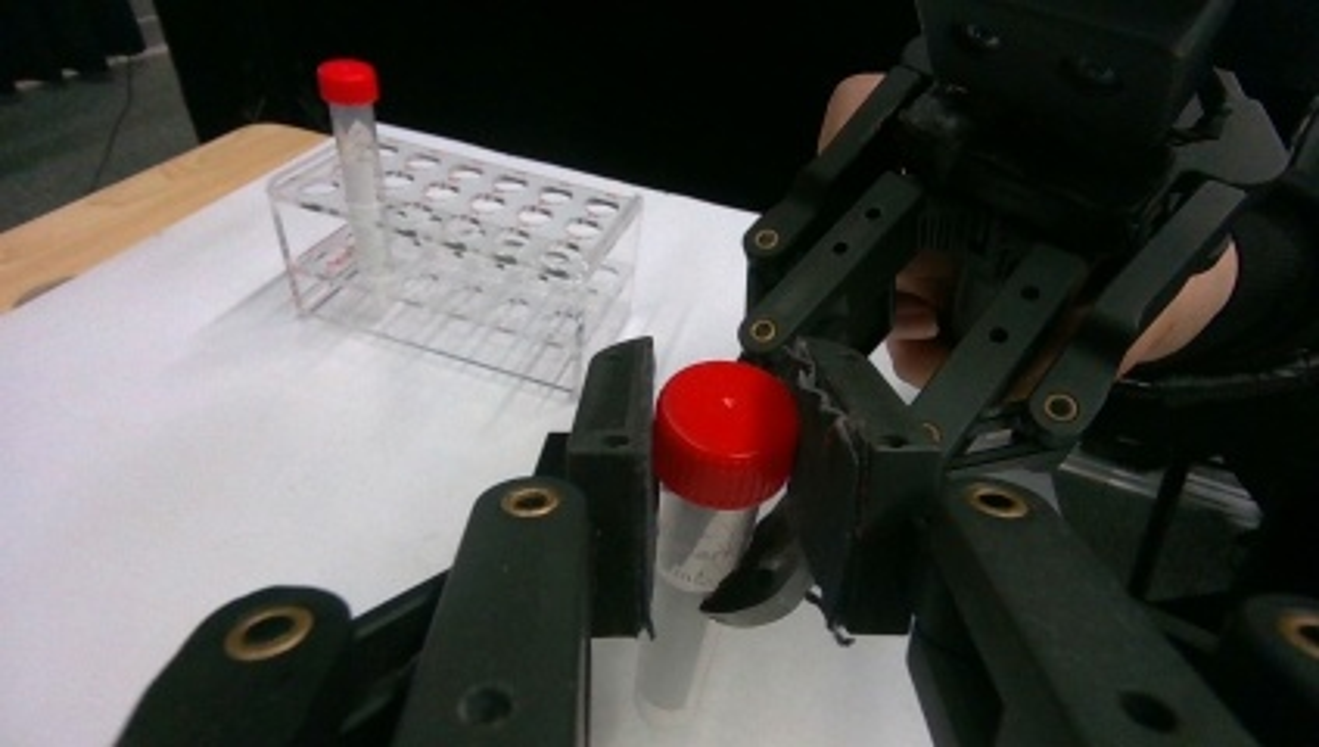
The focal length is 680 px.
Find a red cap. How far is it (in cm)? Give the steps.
Position in the image: (723, 431)
Endpoints: (726, 362), (726, 508)
Apparent size = 508 - 362 = 146 px
True size ~ 2.2 cm
Depth = focal length * true size / apparent size = 680 * 2.2 / 146 = 10.2 cm
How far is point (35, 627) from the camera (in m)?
0.21
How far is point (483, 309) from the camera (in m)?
0.34
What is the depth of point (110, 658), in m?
0.21
